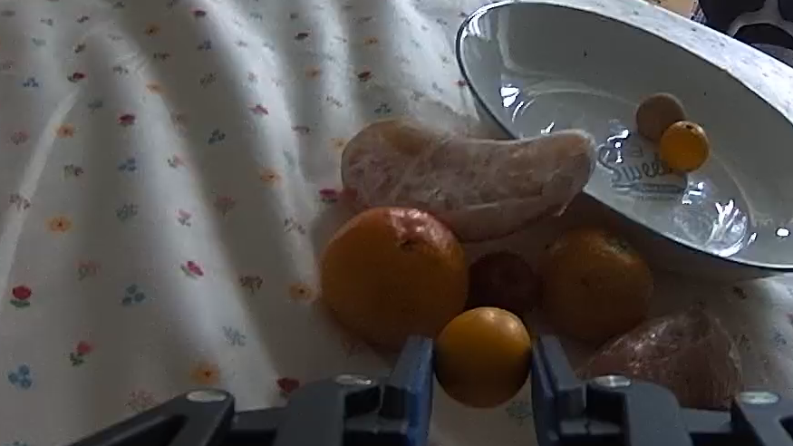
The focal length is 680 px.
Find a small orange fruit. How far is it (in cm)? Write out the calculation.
Pixel: (483, 355)
Edges: (478, 408), (486, 307)
Size in the image = sqrt((486 - 478)^2 + (408 - 307)^2) = 101 px
True size: about 2.1 cm
Distance from the camera = focal length * true size / size in the image = 680 * 2.1 / 101 = 14.1 cm
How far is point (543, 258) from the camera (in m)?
0.220
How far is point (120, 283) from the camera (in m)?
0.175
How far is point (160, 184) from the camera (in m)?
0.208
